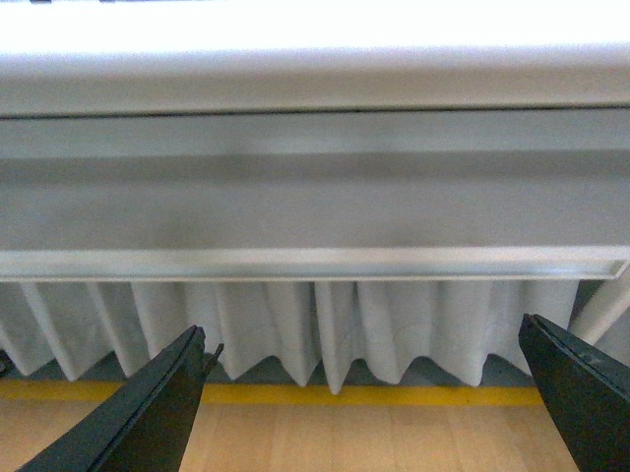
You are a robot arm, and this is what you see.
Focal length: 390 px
camera range to point (542, 362): 9.0 centimeters
viewer distance to point (191, 395): 8.9 centimeters
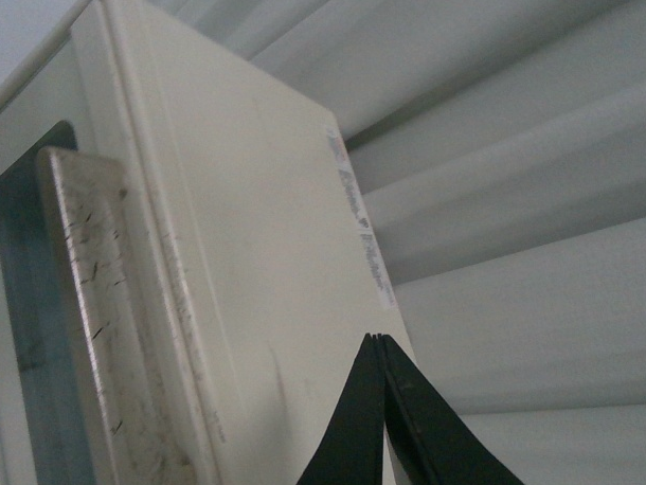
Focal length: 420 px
camera range to point (150, 483): 13.2 centimeters
viewer distance to point (455, 76): 32.0 centimeters
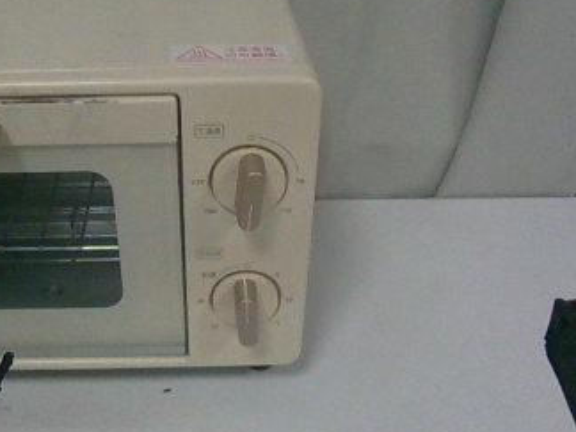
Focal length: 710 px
camera range to point (182, 143): 30.9 centimeters
viewer distance to point (111, 402): 39.7 centimeters
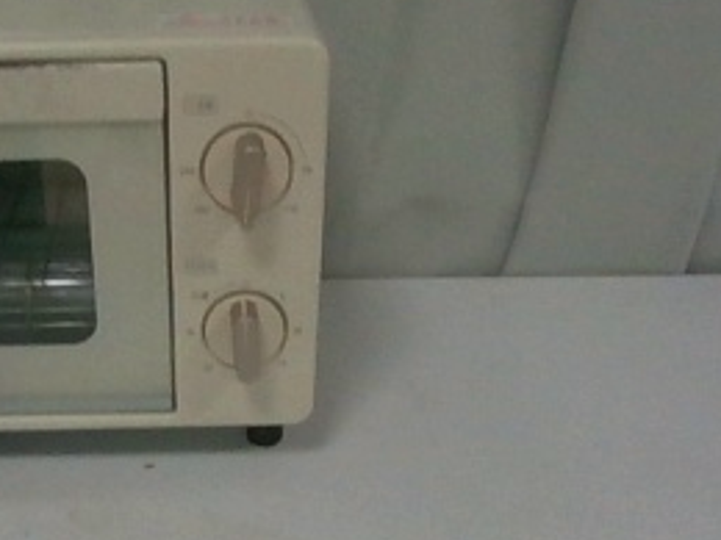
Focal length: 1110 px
camera range to point (162, 164): 43.8 centimeters
viewer distance to point (544, 461): 55.3 centimeters
